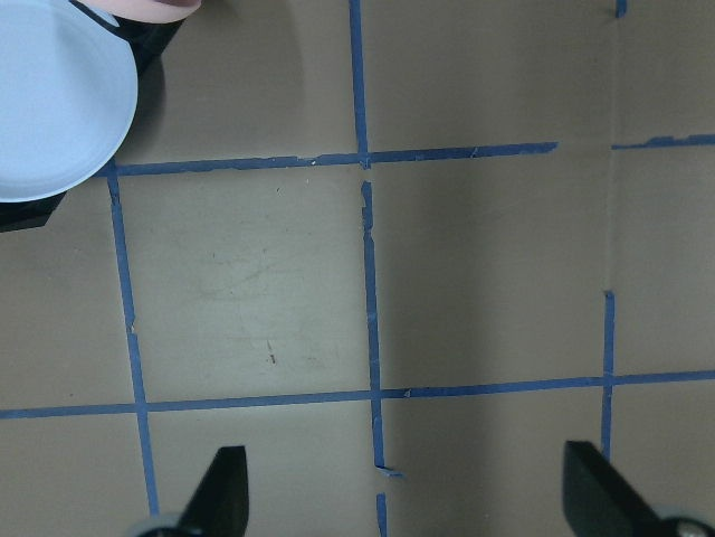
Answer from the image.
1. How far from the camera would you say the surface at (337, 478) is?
About 551 mm.
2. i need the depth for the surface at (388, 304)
About 520 mm.
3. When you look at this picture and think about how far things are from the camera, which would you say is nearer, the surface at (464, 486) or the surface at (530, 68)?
The surface at (530, 68).
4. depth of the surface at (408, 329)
About 524 mm.
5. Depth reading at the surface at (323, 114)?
About 486 mm.
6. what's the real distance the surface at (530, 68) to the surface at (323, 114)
About 196 mm.
